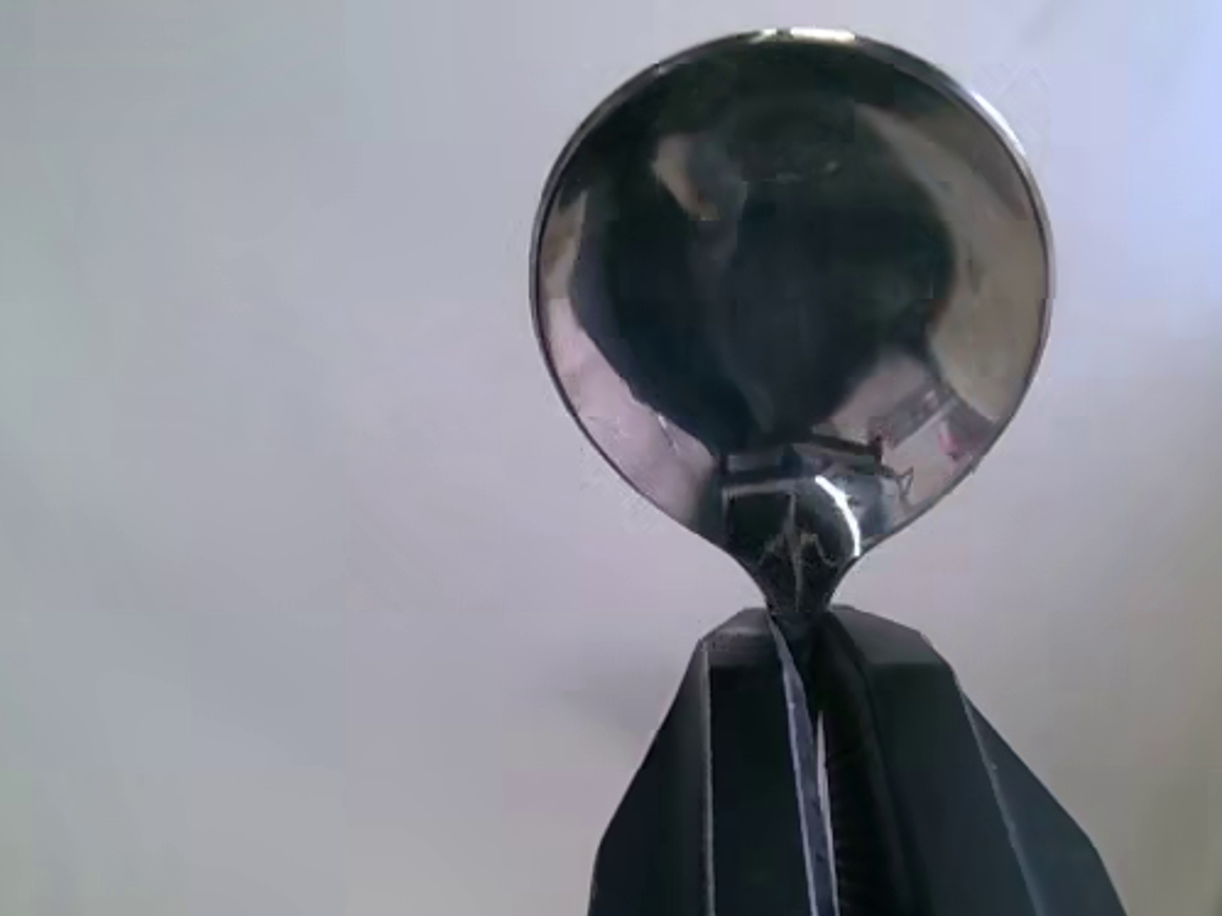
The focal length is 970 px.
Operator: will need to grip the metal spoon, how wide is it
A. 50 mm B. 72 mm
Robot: A. 50 mm
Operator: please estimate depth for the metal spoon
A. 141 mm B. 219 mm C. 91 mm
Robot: C. 91 mm
